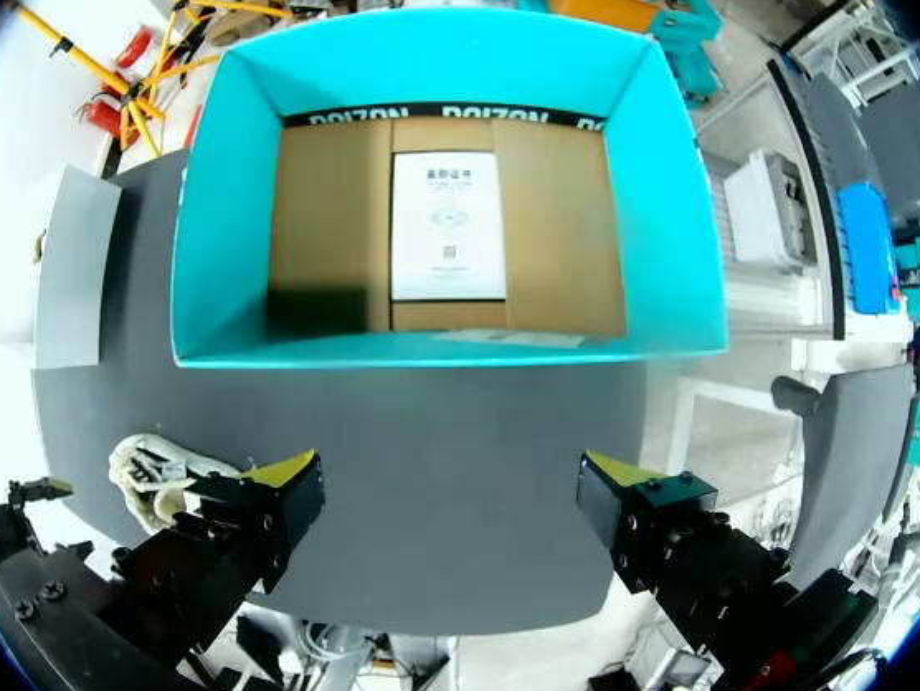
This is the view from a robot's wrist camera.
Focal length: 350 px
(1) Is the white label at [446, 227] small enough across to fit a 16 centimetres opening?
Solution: yep
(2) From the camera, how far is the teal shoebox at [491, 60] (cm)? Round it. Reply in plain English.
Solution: Close to 25 centimetres.
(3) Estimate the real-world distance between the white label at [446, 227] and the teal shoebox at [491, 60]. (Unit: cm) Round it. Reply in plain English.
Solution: Roughly 18 centimetres.
